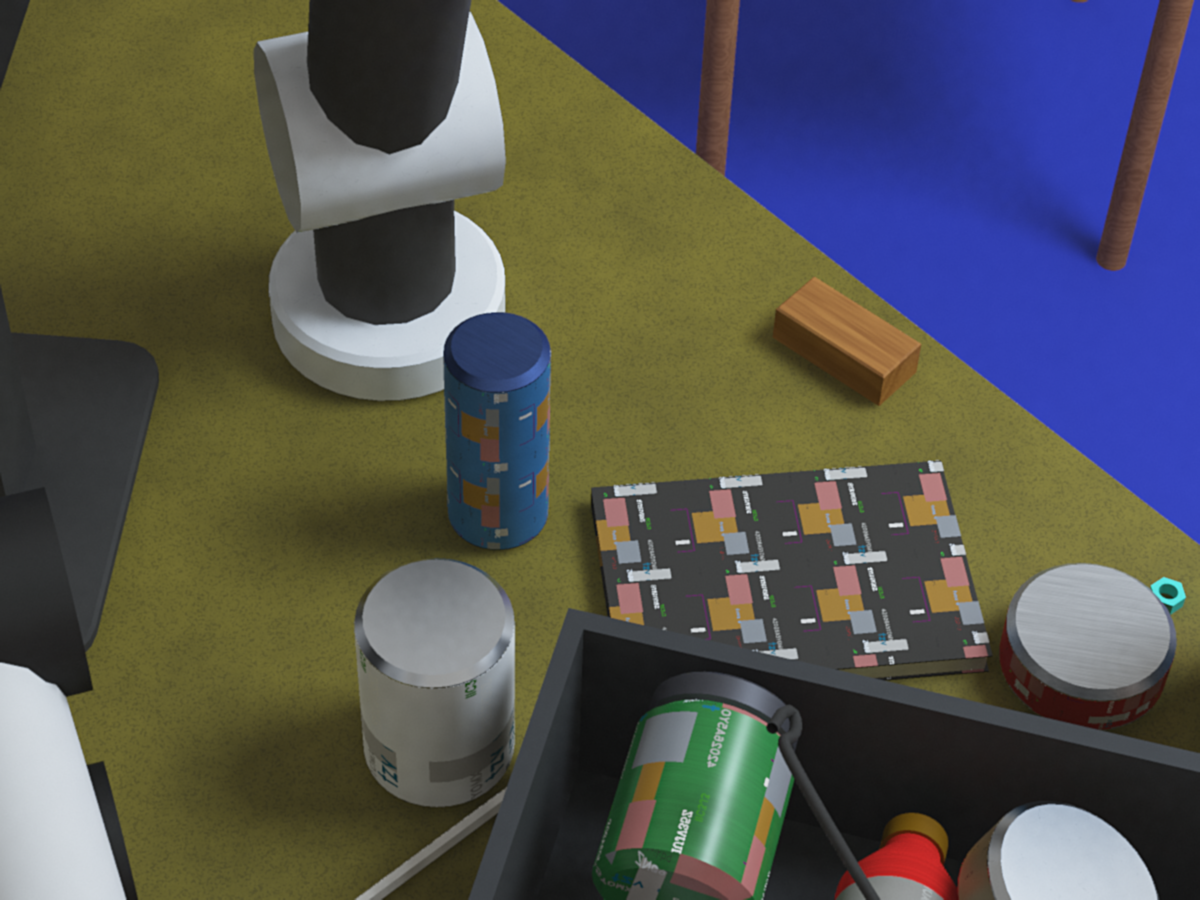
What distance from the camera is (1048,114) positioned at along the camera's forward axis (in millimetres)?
2552

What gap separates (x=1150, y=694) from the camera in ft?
4.23

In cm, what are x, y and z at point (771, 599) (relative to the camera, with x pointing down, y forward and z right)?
(7.7, 133.3, 8.8)

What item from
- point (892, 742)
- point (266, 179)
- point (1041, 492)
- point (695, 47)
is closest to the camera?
point (892, 742)

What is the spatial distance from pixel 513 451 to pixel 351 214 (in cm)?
15.2

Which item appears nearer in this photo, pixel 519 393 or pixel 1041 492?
pixel 519 393

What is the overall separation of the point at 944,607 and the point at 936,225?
1163 mm

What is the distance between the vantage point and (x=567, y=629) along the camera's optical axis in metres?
1.19

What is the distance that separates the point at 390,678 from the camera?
46.66 inches

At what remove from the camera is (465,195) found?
4.480 feet

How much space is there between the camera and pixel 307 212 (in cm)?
132.1

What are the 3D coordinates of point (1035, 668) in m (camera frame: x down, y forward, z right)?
(0.108, 1.286, 0.215)

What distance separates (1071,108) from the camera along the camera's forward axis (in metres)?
2.56

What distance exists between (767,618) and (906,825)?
0.18 meters

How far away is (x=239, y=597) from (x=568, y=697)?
234 mm

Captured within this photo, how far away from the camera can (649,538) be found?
1356 millimetres

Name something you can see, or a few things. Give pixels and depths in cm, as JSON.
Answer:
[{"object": "jar", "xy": [697, 795], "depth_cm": 110.1}, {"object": "book", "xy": [800, 567], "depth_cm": 134.7}]
